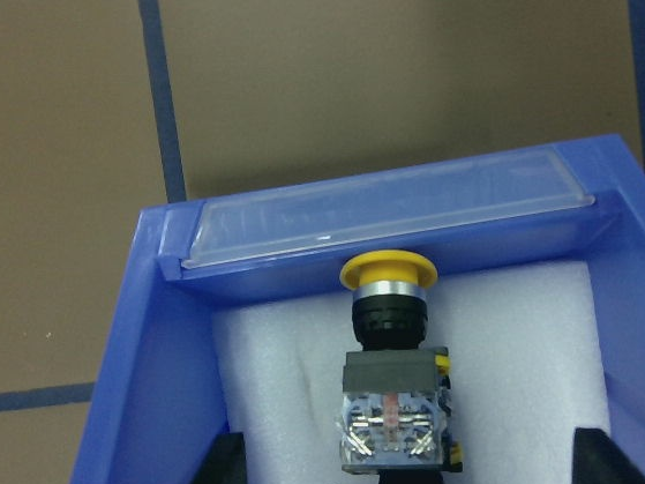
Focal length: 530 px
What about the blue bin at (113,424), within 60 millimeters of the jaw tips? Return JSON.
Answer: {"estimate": false}
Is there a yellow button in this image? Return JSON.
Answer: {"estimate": true}
